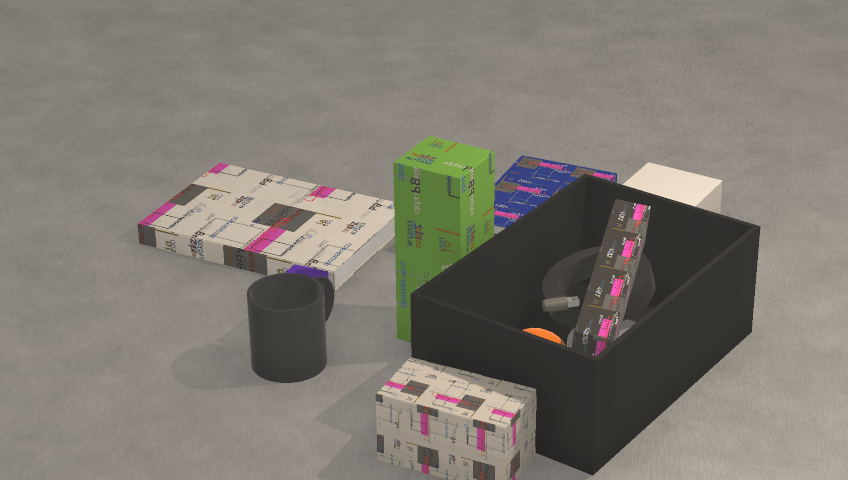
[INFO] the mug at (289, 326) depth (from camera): 179 centimeters
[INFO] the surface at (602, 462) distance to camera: 168 centimeters
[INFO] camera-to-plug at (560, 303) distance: 180 centimeters
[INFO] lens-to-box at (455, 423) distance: 164 centimeters
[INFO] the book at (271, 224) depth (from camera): 205 centimeters
